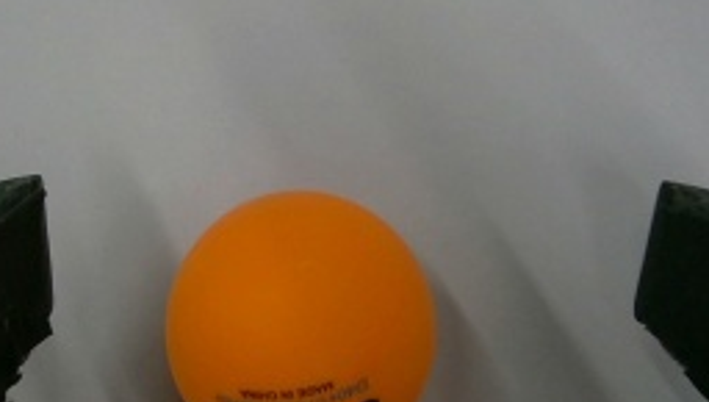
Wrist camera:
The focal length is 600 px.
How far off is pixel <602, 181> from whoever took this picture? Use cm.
12.9 cm

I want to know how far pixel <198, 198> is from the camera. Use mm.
119 mm

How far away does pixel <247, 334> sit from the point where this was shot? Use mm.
76 mm

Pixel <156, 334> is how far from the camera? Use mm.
110 mm

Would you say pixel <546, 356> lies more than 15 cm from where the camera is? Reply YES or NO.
NO

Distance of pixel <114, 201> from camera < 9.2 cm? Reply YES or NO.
NO

